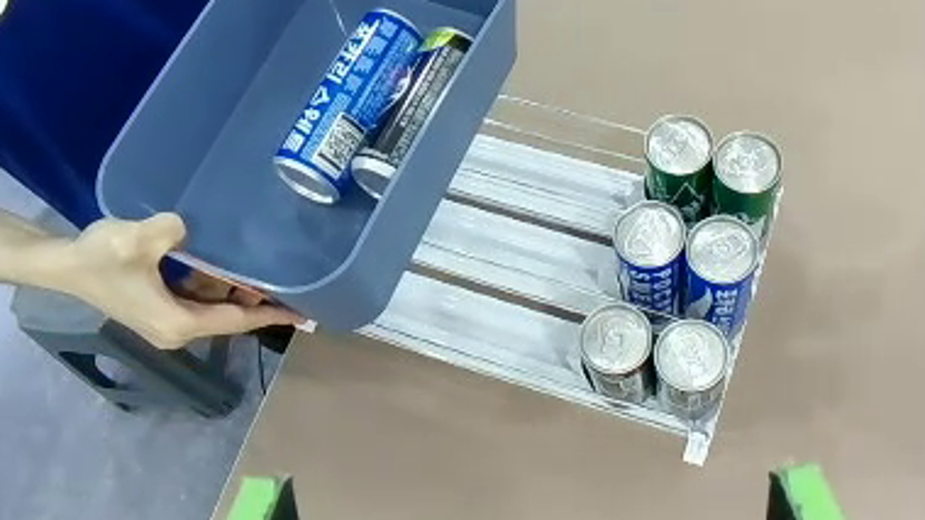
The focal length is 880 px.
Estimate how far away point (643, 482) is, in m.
0.682
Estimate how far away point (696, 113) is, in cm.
81.6
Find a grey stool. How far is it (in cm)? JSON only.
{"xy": [172, 379], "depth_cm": 153.7}
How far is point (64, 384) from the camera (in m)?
1.775
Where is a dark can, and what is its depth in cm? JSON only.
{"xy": [442, 54], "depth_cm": 58.3}
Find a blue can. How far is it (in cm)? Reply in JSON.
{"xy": [345, 111], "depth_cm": 55.4}
